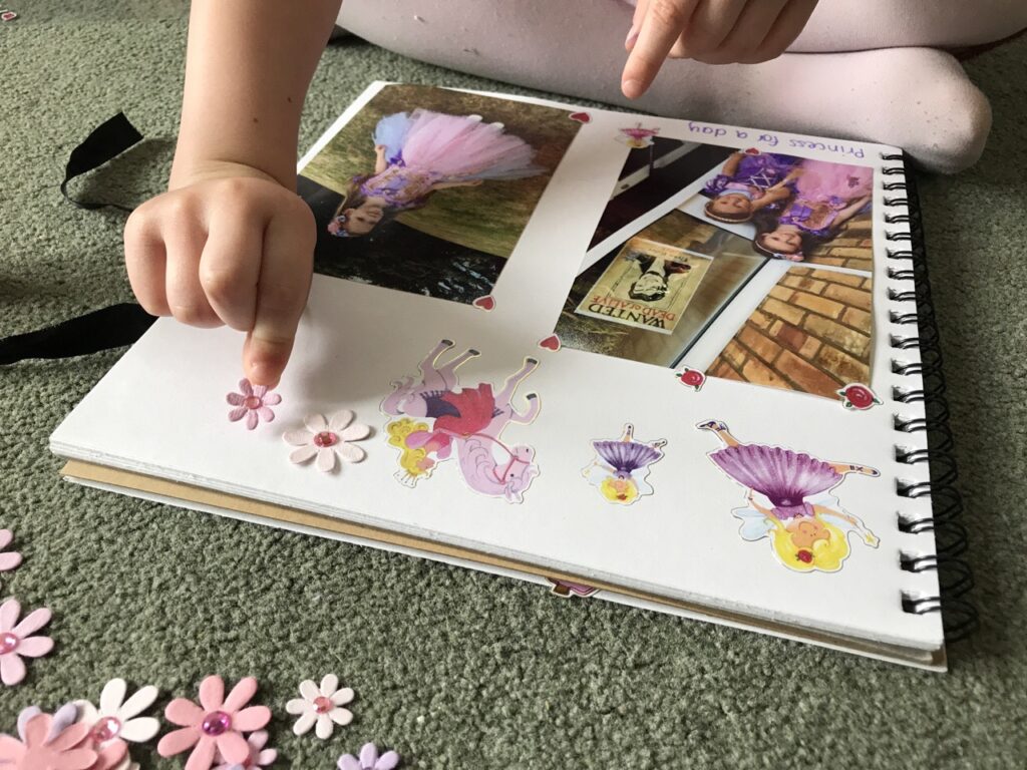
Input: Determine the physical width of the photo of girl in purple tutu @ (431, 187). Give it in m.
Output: 0.101
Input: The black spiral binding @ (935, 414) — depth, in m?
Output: 0.451
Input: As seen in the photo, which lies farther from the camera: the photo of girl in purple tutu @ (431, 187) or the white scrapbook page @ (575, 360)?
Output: photo of girl in purple tutu
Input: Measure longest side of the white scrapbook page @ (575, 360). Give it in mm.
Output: 282
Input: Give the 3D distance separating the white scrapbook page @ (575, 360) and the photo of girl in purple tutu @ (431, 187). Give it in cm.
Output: 12.7
